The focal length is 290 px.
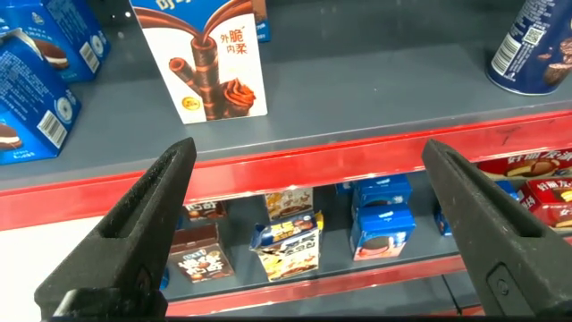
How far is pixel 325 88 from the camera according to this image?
0.284m

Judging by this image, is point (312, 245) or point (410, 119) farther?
point (312, 245)

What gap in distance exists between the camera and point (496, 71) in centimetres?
25.7

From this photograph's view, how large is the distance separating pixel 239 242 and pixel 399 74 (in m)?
0.455

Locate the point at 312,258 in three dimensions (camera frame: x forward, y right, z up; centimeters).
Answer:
(52.5, 5.2, -16.9)

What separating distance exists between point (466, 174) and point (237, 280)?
53.3 centimetres

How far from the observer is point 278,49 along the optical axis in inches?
13.21

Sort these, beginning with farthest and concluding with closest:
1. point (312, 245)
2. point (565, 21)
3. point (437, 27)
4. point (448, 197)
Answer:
1. point (312, 245)
2. point (437, 27)
3. point (565, 21)
4. point (448, 197)

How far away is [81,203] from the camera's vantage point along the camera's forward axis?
244 millimetres

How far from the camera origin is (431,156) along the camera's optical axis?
0.382 feet

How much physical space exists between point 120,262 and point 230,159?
170mm

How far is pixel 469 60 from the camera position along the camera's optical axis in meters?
0.292

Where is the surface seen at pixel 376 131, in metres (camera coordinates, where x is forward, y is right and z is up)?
(0.244, 0.078, 0.027)

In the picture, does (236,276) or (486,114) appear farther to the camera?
(236,276)

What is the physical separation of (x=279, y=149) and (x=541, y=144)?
0.228m

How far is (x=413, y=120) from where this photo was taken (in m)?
0.244

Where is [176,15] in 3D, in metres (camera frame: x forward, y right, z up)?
(0.199, -0.074, 0.102)

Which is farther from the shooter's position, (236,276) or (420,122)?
(236,276)

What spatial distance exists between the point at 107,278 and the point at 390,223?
487mm

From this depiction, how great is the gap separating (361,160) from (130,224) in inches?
8.00

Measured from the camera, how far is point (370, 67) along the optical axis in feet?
0.984

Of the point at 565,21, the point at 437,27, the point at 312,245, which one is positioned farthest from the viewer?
the point at 312,245

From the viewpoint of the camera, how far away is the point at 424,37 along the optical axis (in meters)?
0.329
